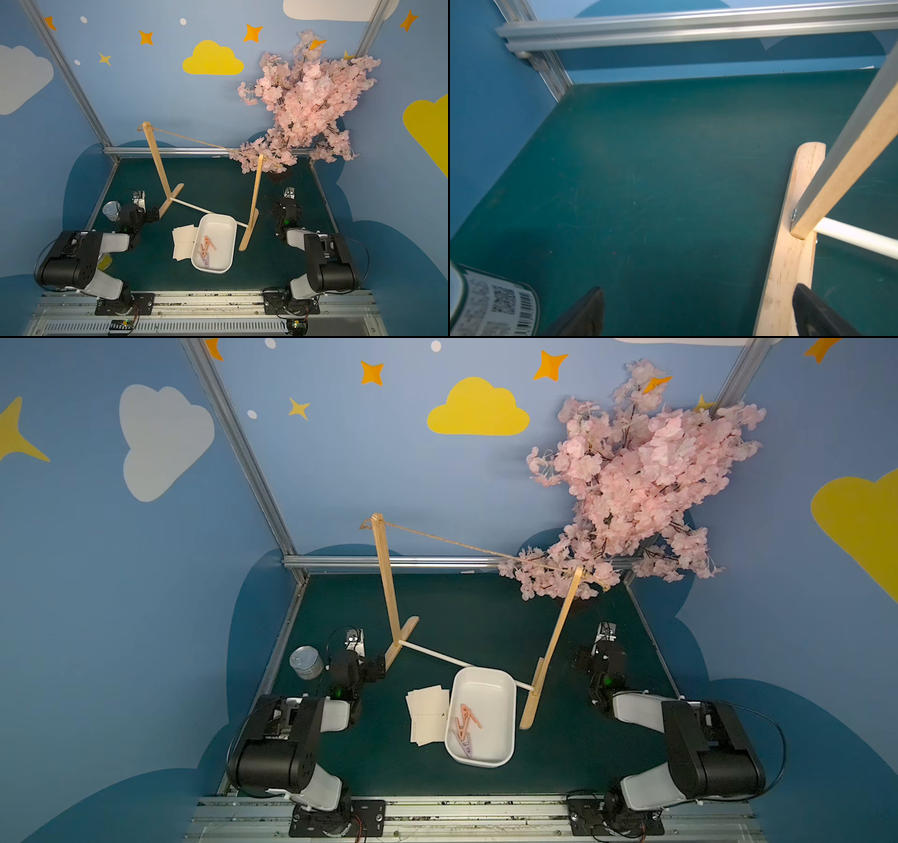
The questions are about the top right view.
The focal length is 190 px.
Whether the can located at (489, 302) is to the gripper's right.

no

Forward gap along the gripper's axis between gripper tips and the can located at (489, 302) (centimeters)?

0.9 cm

